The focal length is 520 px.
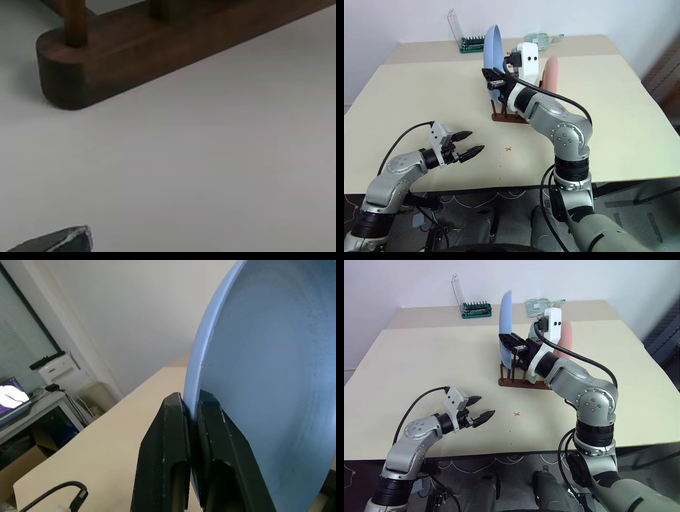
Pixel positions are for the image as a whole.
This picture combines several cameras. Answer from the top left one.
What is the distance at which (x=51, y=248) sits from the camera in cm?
8.3

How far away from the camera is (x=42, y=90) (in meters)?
0.20

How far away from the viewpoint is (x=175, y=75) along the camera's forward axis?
21.4 cm

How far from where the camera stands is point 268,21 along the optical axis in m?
0.24

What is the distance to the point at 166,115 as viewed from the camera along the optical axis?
19.4cm

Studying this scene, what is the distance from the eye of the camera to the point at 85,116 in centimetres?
19.0

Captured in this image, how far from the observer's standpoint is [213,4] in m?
0.22

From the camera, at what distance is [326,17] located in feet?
0.86
